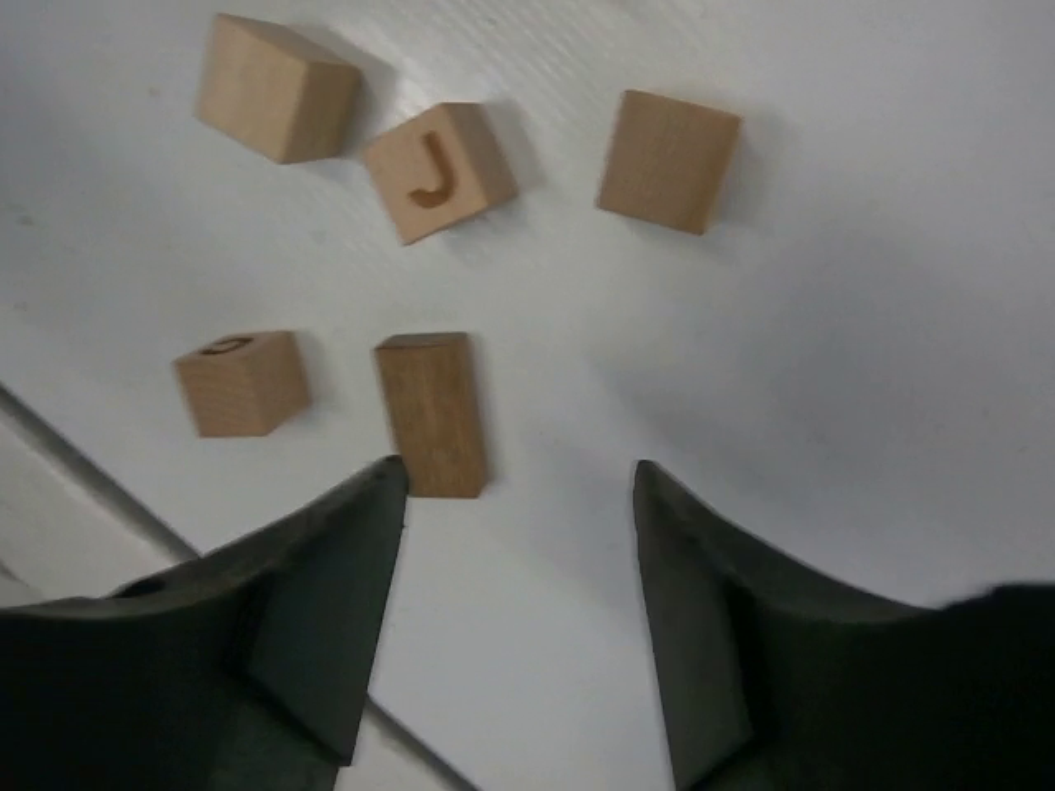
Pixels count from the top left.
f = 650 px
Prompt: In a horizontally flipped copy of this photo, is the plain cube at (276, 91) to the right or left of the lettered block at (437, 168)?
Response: right

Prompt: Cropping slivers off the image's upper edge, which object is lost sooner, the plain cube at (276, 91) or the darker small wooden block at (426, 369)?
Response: the plain cube

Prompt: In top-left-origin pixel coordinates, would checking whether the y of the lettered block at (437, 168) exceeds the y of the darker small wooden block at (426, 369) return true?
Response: no

